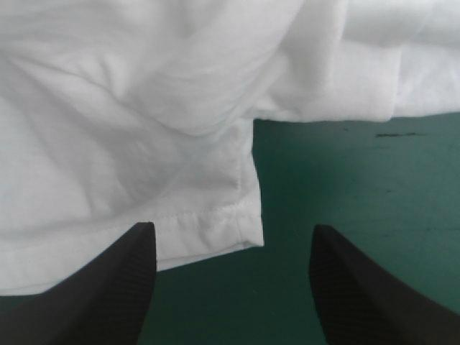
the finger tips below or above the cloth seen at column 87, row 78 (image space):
below
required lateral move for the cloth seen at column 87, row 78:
left
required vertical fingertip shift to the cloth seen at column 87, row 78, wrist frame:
up: 2 inches
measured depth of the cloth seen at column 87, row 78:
6 inches
